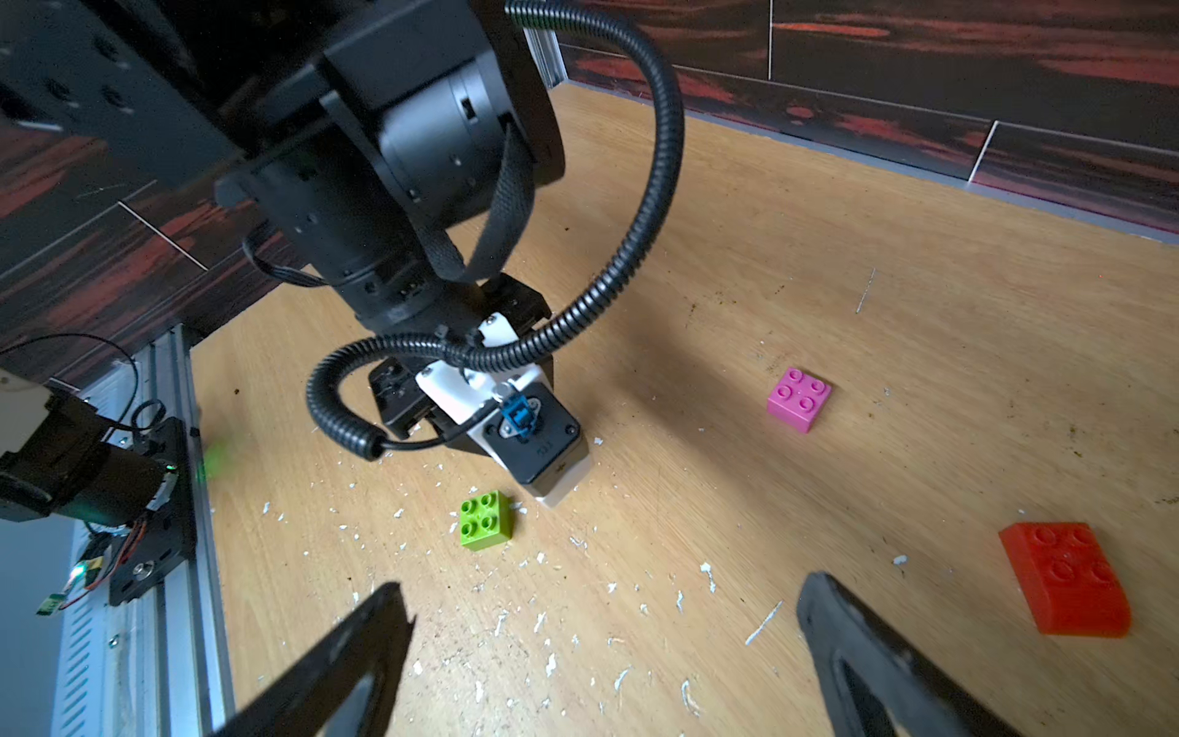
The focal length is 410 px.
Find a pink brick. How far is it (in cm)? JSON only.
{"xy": [799, 400], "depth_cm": 29.0}
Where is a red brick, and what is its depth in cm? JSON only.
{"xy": [1066, 577], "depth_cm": 20.4}
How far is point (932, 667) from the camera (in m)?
0.067
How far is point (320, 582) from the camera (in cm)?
33.4
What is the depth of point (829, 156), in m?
0.451
